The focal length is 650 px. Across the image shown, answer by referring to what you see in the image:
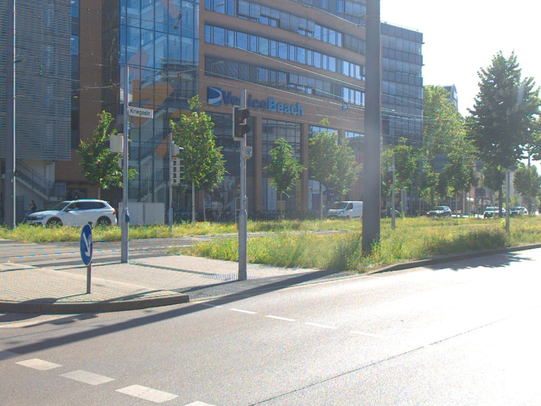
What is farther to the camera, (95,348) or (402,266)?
(402,266)

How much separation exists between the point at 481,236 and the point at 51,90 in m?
41.5

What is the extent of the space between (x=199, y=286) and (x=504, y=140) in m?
16.3

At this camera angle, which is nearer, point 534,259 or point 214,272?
point 214,272

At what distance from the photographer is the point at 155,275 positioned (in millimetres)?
12522

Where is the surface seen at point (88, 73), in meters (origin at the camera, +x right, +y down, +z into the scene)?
(-16.08, -10.89, 56.87)

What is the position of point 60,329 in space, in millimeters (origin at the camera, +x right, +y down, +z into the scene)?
(-2476, 1418, 7615)

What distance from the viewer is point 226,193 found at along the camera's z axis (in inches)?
2632

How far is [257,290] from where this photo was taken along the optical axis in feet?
36.4

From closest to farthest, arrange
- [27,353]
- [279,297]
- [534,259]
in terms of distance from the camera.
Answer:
[27,353] → [279,297] → [534,259]

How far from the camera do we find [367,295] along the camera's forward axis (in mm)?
10814

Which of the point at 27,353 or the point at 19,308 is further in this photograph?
the point at 19,308

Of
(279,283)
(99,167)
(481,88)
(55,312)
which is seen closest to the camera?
(55,312)

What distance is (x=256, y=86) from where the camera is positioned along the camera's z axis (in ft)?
228

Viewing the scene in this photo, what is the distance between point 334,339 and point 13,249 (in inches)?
596

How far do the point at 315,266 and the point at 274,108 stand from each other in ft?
188

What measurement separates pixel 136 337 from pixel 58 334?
981 mm

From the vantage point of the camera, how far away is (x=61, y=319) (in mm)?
8251

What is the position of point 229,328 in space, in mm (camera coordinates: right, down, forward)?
(-487, 1436, 7837)

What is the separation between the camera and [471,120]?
24.5 meters

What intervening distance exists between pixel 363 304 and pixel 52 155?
4383 cm

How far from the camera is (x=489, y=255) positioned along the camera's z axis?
18515 millimetres

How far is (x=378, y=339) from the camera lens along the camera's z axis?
7419mm
